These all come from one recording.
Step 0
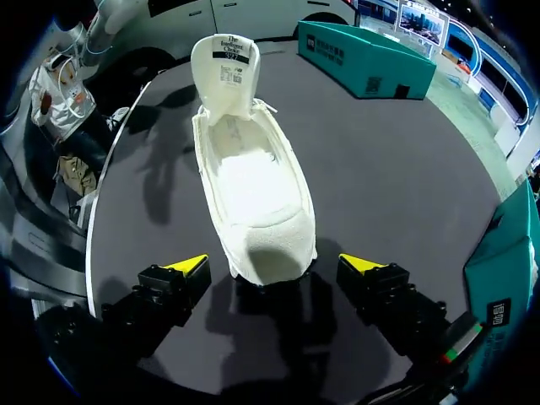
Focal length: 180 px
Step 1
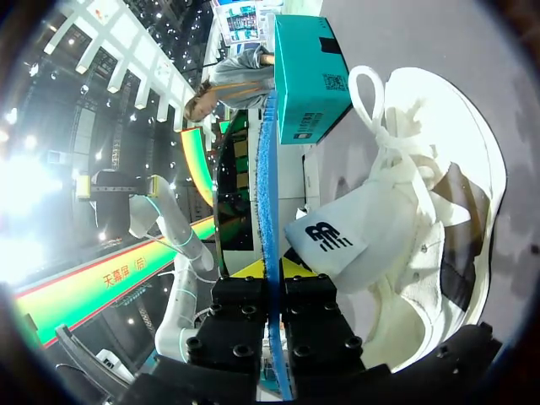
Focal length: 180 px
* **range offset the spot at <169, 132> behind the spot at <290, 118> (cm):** 508.6
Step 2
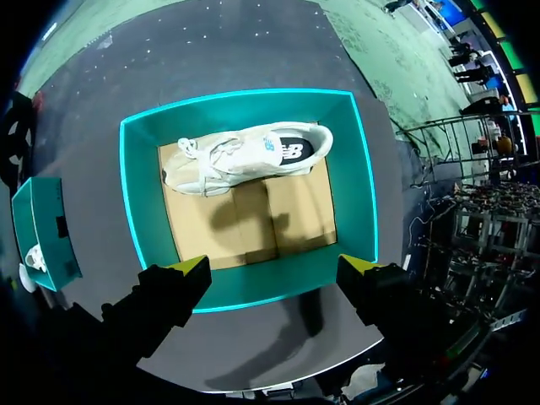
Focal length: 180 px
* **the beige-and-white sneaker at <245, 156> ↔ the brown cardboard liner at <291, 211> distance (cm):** 16.7
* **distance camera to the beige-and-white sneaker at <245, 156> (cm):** 25.1
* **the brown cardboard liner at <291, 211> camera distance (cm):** 36.8
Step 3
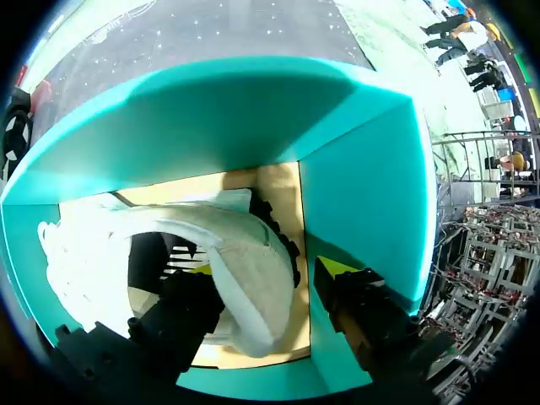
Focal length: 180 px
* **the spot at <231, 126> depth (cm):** 6.2
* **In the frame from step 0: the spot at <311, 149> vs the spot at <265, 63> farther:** spot at <265, 63>
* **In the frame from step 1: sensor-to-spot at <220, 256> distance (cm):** 266.4
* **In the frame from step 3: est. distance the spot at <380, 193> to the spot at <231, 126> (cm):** 6.7
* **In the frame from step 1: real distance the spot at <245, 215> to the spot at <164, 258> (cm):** 467.8
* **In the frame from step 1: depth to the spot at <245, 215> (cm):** 273.9
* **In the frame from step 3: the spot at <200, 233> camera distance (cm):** 7.3
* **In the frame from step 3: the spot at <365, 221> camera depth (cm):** 8.0
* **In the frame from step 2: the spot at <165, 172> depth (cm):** 25.9
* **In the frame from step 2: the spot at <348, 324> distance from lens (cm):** 43.5
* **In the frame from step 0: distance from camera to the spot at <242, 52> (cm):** 11.5
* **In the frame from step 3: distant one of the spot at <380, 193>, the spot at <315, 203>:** spot at <315, 203>
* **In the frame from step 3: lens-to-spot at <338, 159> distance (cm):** 9.8
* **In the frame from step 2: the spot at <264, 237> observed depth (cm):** 35.8
